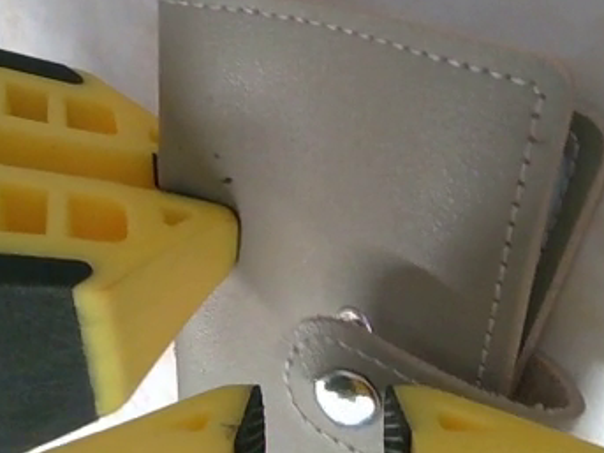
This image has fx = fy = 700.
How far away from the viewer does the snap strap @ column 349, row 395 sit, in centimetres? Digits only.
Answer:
10.3
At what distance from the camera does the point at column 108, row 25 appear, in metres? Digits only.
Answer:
0.173
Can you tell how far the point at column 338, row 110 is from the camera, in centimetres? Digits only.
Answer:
10.3
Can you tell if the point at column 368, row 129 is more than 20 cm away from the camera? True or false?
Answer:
False.
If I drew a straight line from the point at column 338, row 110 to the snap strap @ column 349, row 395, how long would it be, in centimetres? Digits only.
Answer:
4.2
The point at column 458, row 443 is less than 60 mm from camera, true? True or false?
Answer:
False.
